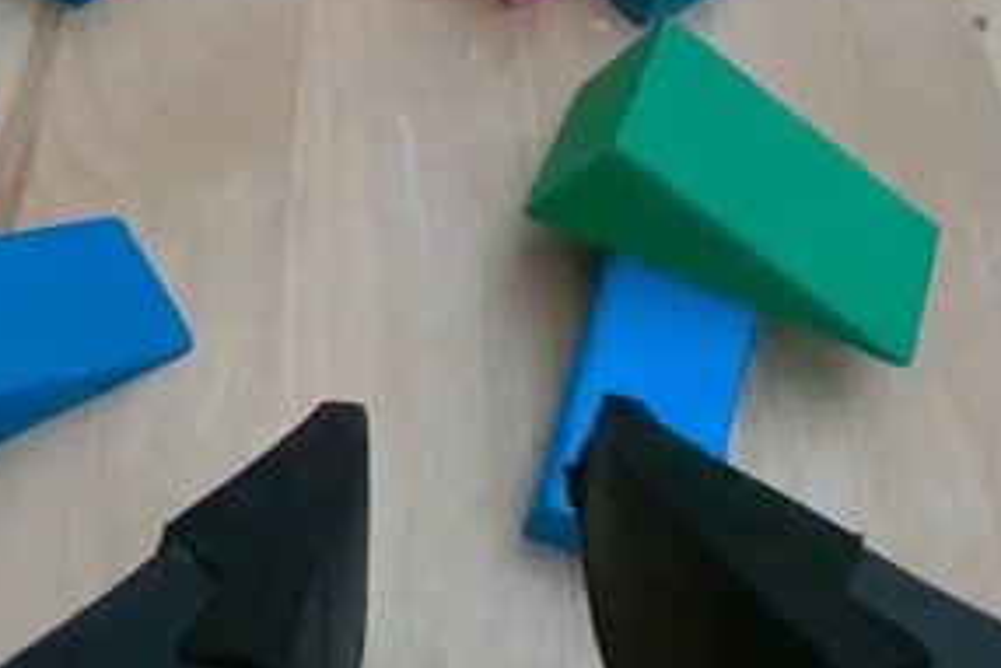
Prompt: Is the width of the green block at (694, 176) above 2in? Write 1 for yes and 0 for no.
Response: 0

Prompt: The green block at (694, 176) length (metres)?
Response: Probably 0.064m.

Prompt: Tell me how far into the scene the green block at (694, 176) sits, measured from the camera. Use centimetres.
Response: 16.9cm from the camera.

